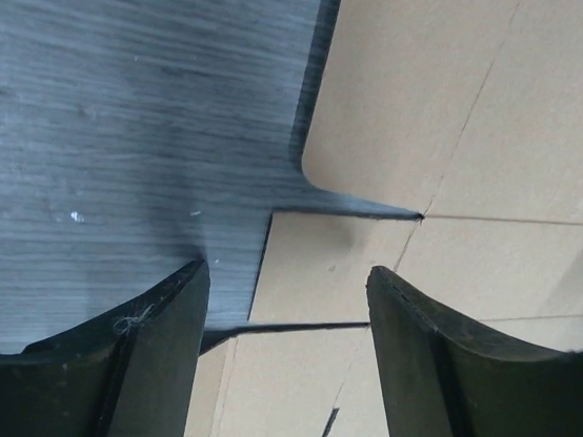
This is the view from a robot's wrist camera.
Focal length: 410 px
Input: If I drew a straight line from the spot at (164, 357) to the spot at (217, 194), how long would it be?
A) 2.2 inches
B) 3.2 inches
C) 1.0 inches
D) 1.5 inches
Output: A) 2.2 inches
Input: If I drew a straight line from the spot at (65, 367) to the spot at (188, 284), how long would it be?
A) 2.6 inches
B) 5.6 inches
C) 1.2 inches
D) 12.2 inches
Output: A) 2.6 inches
Input: If I drew a straight line from the spot at (325, 235) to the spot at (520, 336), how long would it be?
A) 9.0 inches
B) 6.0 inches
C) 20.0 inches
D) 13.4 inches
Output: B) 6.0 inches
Input: Could you estimate how far the spot at (520, 336) is from the camera?
A) 4.6 inches
B) 9.2 inches
C) 6.5 inches
Output: B) 9.2 inches
Input: depth check: the spot at (188, 284) vs the spot at (325, 235), which is farther
A) the spot at (325, 235)
B) the spot at (188, 284)
Output: A) the spot at (325, 235)
Input: Which has the lower depth value, the spot at (119, 99) or the spot at (217, 194)?
A) the spot at (217, 194)
B) the spot at (119, 99)
Output: B) the spot at (119, 99)
Input: Which one is more in the foreground, the spot at (65, 367) or the spot at (164, 357)?
A) the spot at (164, 357)
B) the spot at (65, 367)
Output: B) the spot at (65, 367)
